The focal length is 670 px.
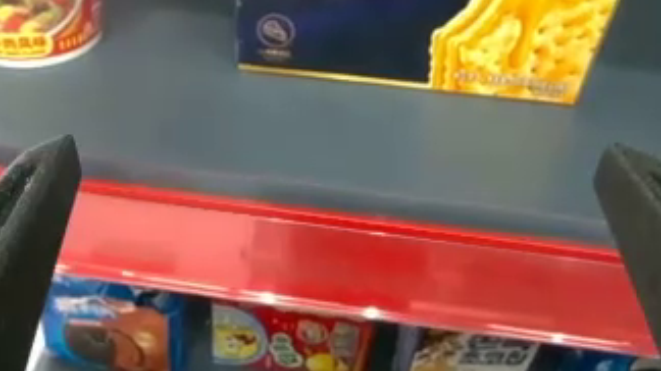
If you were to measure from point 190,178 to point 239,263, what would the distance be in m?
0.04

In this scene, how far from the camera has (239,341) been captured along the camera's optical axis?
628 mm

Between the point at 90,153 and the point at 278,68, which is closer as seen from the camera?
the point at 90,153

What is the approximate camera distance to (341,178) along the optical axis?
256mm

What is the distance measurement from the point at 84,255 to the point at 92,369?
41.7 cm

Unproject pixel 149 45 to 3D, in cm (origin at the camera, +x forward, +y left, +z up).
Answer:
(31.2, 8.6, 6.6)

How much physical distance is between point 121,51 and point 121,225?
0.327 ft

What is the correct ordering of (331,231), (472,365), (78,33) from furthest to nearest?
(472,365) → (78,33) → (331,231)

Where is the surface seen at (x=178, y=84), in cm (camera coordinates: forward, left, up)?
(29.0, 6.8, 4.4)

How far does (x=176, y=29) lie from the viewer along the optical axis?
1.068ft

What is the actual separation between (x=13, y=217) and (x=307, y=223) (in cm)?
14.8

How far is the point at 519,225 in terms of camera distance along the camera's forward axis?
250mm

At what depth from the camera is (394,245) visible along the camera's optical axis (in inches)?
9.62

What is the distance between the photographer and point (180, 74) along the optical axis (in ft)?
0.98

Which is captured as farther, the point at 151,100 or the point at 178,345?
the point at 178,345

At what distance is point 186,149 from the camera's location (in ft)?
0.84

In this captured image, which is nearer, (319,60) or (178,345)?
(319,60)

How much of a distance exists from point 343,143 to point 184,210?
71mm

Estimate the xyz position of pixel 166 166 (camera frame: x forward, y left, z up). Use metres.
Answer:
(0.248, 0.063, 0.007)

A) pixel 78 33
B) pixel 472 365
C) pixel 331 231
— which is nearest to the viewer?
pixel 331 231

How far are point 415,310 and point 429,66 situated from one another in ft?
0.37

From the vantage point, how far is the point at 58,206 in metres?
0.12

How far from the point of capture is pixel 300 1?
286mm
